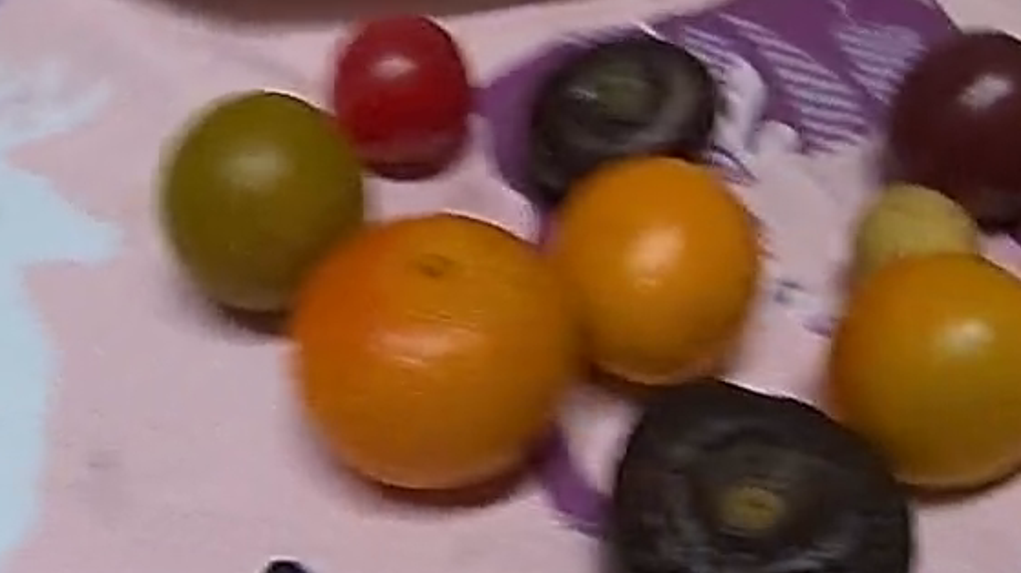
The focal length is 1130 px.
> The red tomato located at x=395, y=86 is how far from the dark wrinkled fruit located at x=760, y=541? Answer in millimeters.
That's roughly 114 millimeters.
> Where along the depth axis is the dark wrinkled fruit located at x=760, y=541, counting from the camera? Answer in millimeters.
I'd estimate 148 millimeters.
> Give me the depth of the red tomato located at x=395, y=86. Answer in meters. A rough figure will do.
Close to 0.21 meters.
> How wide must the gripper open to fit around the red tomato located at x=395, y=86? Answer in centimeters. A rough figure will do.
3 centimeters
